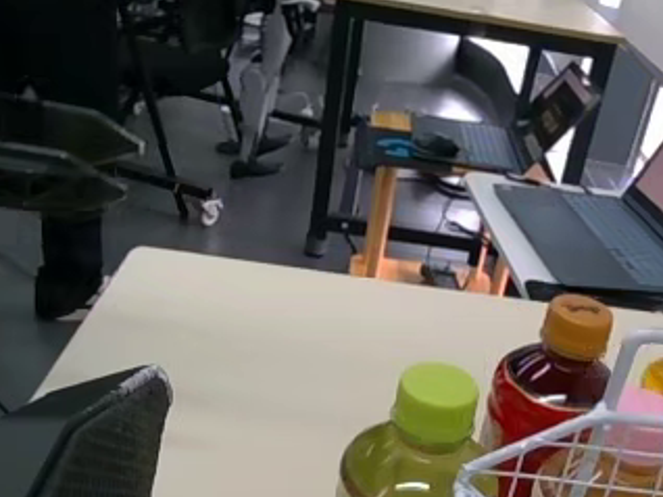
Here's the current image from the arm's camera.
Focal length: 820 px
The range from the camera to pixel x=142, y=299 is 635 mm.
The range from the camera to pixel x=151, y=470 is 98 mm.
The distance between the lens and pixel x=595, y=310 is 359 mm.
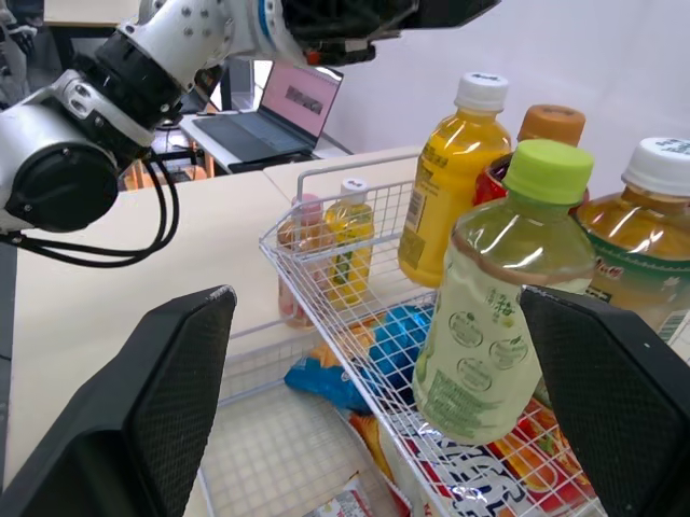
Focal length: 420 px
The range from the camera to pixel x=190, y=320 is 75 mm.
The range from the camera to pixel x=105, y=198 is 282 mm.
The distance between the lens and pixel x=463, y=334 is 194 mm.
